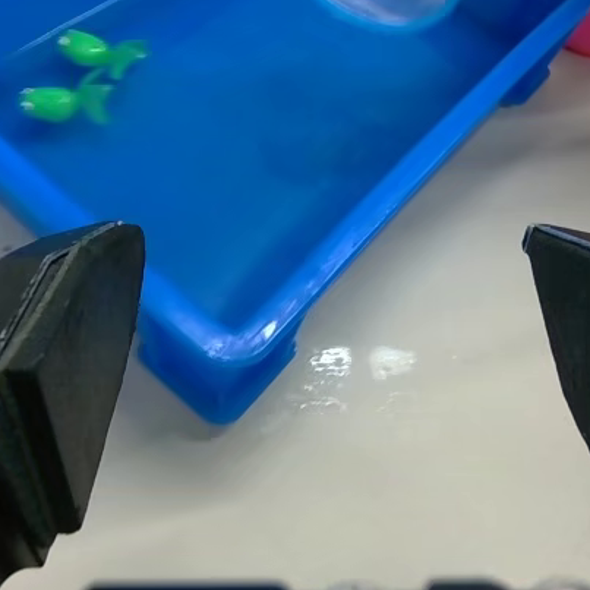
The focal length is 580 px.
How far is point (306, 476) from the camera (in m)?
0.217
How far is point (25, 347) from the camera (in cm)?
5.9
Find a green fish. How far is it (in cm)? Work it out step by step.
Location: (81, 47)
Edges: (59, 48), (134, 61)
Span in pixels = √((134 - 59)² + (61 - 48)²) = 76 px
Real span ≈ 3.2 cm
Distance from the camera = focal length × real span / span in pixels = 580 × 3.2 / 76 = 24.4 cm
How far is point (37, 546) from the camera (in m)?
0.065
